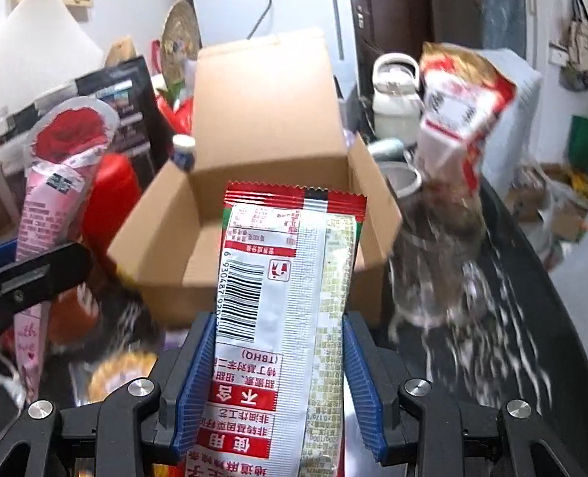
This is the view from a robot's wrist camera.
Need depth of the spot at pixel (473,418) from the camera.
2.7 inches
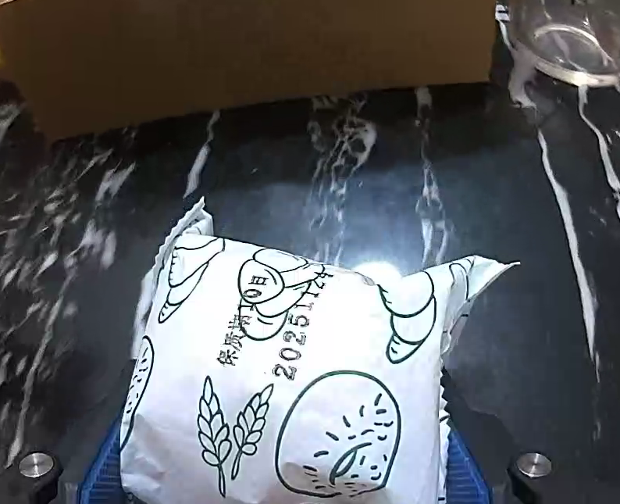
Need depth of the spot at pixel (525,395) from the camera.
5.2 inches
